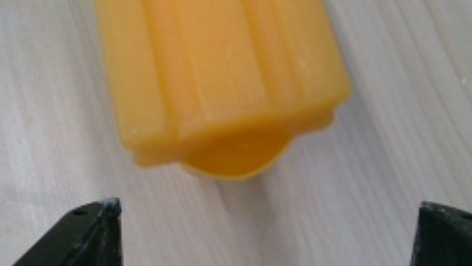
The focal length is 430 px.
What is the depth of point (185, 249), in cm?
20.3
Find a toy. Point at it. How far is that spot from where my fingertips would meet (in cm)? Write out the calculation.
Where the fingertips would meet: pixel (258, 218), depth ≈ 11.2 cm
Toy: pixel (216, 61), depth ≈ 13.4 cm
Ahead = object depth - fingertip depth = 13.4 - 11.2 = 2.2 cm
Right of the fingertips ≈ -1.1 cm
Down from the fingertips ≈ -4.8 cm
Straight-line distance = √(ahead² + right² + down²) = √(2.2² + (-1.1)² + (-4.8)²) = 5.4 cm
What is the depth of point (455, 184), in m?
0.209
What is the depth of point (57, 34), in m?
0.233
